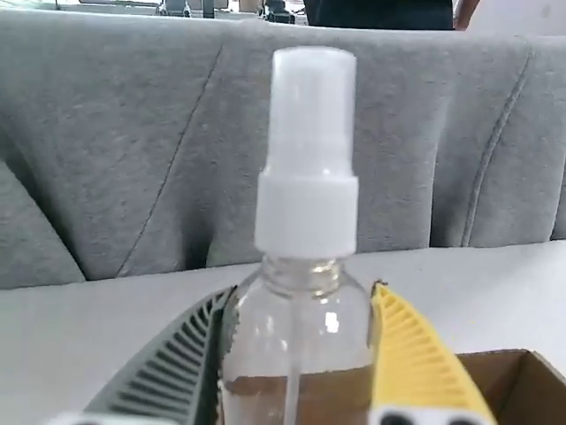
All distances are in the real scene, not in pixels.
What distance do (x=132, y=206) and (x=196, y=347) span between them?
300 mm

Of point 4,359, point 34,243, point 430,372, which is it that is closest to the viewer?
point 430,372

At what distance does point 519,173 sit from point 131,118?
1.237ft

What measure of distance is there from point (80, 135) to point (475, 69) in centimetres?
34.2

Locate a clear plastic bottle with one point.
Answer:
(301, 358)

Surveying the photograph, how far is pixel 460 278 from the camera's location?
0.397 meters

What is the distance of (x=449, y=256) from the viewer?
0.434 metres

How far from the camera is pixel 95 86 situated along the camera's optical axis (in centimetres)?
31.5

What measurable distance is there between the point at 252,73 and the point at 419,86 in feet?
0.473

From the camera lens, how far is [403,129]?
0.360 meters

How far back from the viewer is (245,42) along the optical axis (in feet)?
1.012

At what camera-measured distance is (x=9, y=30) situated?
0.280 meters

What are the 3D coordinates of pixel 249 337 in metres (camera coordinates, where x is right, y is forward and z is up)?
(-0.008, 0.093, -0.029)

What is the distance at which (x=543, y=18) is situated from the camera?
7.508ft

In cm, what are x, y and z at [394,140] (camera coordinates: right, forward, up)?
(10.0, 36.3, 6.6)

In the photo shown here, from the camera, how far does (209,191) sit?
369mm

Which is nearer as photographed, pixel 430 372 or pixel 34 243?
pixel 430 372

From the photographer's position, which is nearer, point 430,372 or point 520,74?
point 430,372
